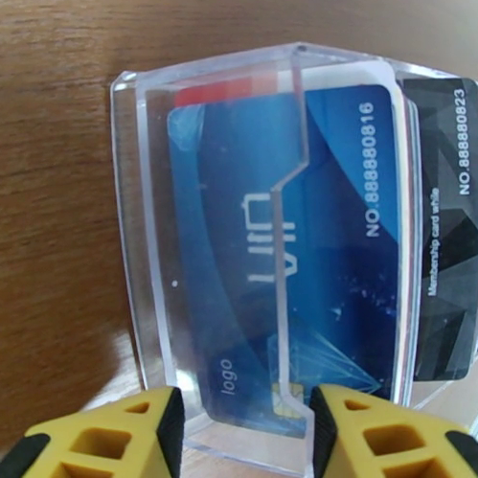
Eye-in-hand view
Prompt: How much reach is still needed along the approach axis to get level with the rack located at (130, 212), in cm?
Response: 2.7 centimetres

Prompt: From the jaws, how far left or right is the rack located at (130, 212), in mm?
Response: left by 32 millimetres

